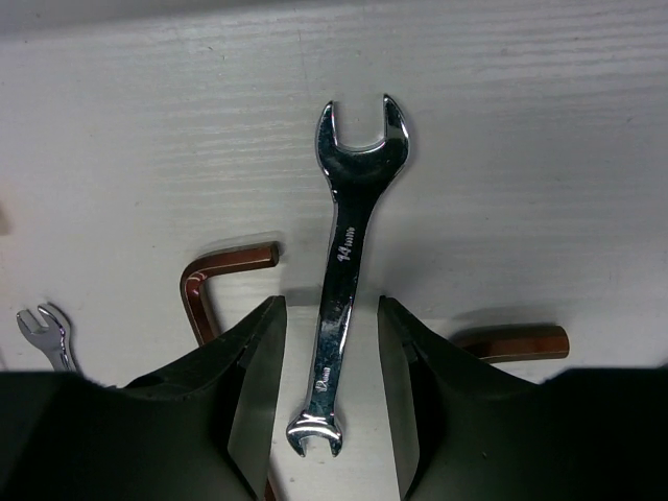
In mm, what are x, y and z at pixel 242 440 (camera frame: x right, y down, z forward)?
(-17, 38, 81)

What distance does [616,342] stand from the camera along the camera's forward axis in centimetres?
14.3

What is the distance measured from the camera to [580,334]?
0.143 metres

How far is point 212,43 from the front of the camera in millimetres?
120

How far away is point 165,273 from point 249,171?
0.053m

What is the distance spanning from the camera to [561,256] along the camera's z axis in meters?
0.133

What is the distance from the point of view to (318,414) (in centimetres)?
17.0

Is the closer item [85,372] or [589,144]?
[589,144]

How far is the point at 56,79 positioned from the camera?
5.09 inches

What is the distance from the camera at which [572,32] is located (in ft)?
0.355

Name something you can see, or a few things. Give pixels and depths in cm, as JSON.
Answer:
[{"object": "reddish-brown hex keys", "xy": [214, 273], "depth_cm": 14.6}, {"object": "silver wrench", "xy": [350, 209], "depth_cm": 13.3}, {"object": "smaller wrench", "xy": [40, 329], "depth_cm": 17.2}, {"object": "matt white table", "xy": [543, 125], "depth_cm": 11.8}]

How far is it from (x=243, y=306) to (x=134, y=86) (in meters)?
0.083

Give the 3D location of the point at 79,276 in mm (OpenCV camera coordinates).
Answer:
(-98, 11, 159)

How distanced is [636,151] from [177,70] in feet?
0.451

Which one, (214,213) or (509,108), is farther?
(214,213)

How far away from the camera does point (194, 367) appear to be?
3.29 inches

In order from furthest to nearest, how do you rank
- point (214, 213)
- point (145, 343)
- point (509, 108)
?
1. point (145, 343)
2. point (214, 213)
3. point (509, 108)

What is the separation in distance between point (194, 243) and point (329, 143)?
2.39 inches
